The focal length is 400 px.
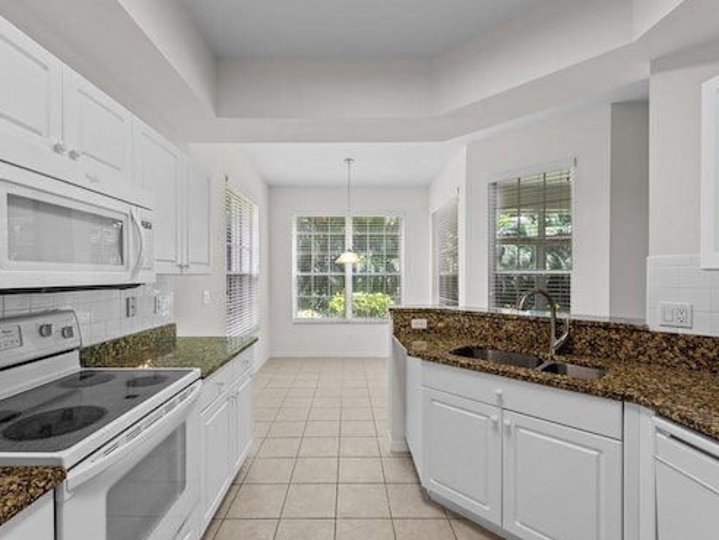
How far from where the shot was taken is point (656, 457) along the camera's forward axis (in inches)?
56.0

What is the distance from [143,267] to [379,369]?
4.34 metres

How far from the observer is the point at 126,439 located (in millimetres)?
1160

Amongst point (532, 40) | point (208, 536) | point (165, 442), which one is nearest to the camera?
point (165, 442)

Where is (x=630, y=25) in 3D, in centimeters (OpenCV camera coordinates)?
(130, -117, 202)

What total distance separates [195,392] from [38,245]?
810 mm

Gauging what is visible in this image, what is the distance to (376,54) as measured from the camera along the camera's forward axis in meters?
2.67

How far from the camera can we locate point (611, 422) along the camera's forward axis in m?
1.54

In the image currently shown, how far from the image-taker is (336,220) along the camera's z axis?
258 inches

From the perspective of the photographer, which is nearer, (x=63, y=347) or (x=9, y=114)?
(x=9, y=114)

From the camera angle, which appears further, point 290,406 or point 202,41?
point 290,406

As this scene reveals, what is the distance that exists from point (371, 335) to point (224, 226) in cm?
326

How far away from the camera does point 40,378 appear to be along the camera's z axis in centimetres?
151

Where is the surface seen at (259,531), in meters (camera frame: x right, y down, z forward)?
(-0.52, 1.36, 1.99)

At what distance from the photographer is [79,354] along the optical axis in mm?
1813

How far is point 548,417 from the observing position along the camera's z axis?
5.57 feet

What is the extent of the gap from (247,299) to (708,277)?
4425mm

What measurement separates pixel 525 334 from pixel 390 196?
4424 millimetres

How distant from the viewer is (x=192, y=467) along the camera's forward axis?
164 cm

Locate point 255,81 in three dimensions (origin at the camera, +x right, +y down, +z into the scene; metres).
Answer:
(-0.72, -1.27, 2.72)

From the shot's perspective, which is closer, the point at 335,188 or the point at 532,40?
the point at 532,40

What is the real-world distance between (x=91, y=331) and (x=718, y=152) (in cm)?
282

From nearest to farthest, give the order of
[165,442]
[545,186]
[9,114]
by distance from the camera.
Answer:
[9,114] < [165,442] < [545,186]
